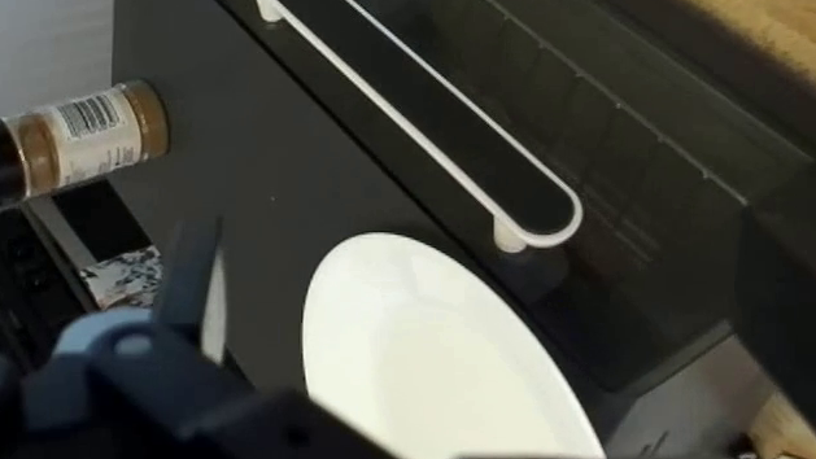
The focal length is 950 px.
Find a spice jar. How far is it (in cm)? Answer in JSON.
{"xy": [96, 131], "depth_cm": 48.3}
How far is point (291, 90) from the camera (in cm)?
39.0
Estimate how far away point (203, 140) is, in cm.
47.7
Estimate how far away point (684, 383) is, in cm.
31.7
